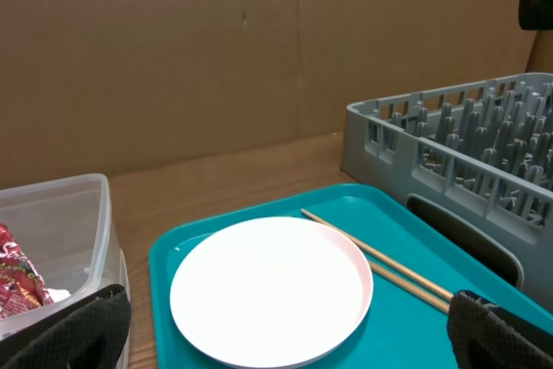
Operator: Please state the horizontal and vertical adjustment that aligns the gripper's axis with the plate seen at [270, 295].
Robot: left by 0.7 inches, then down by 6.2 inches
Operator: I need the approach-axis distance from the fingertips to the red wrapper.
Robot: 4.5 inches
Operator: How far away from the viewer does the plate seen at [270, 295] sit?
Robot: 12.3 inches
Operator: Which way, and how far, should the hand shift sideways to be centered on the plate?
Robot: left by 0.7 inches
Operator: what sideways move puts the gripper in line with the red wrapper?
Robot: left by 8.3 inches
